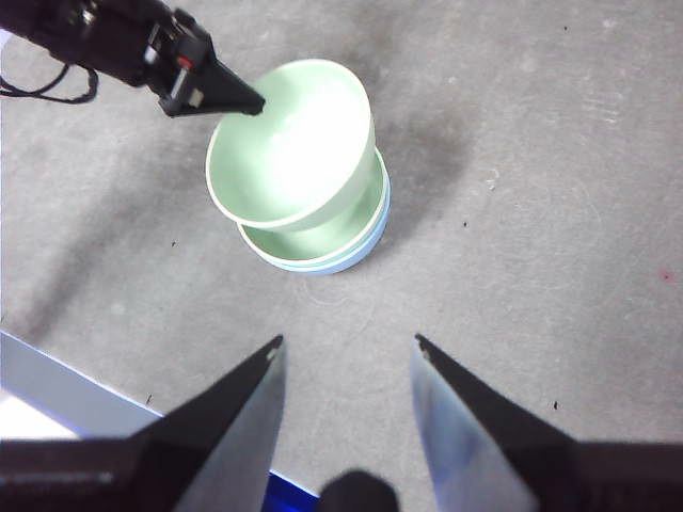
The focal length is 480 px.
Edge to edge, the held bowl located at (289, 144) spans 13 cm.
